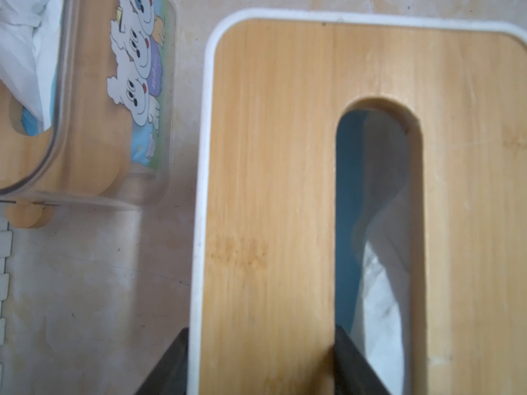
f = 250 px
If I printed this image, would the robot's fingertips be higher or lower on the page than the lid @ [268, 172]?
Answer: Lower.
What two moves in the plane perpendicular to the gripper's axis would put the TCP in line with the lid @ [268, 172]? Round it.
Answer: Right by 0 in, up by 2 in.
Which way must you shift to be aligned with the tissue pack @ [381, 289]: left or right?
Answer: Right.
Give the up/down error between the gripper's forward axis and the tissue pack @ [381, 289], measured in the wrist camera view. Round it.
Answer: Up by 1 in.
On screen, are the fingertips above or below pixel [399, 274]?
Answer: Below.
